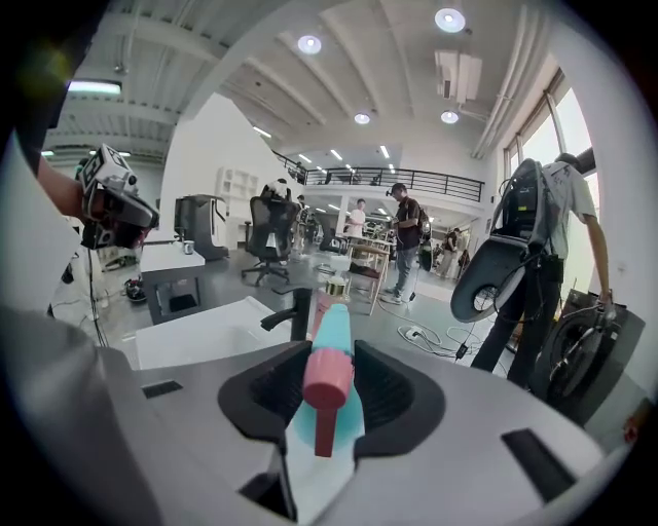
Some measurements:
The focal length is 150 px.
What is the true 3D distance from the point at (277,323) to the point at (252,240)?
around 1701 millimeters

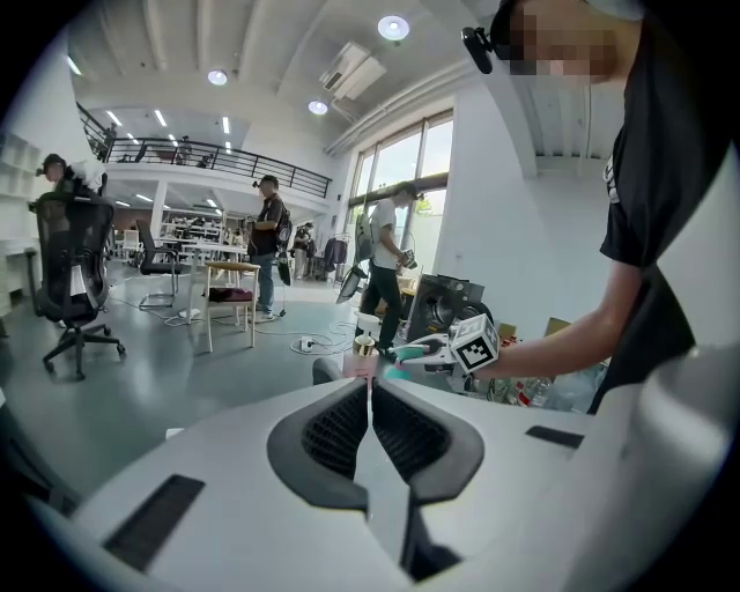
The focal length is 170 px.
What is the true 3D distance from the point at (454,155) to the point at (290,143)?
around 5763 millimeters

